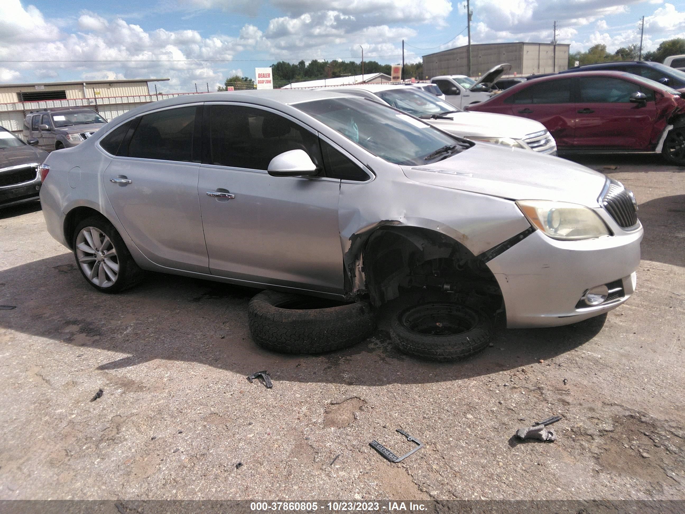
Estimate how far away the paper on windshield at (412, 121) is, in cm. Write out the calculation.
Opposite edges: (398, 114), (426, 127)
Real size ~ 26.7 cm
Size in the image = sqrt((426 - 398)**2 + (127 - 114)**2) = 31 px
Focal length ~ 520 px
Depth = focal length * real size / size in the image = 520 * 26.7 / 31 = 447.9 cm
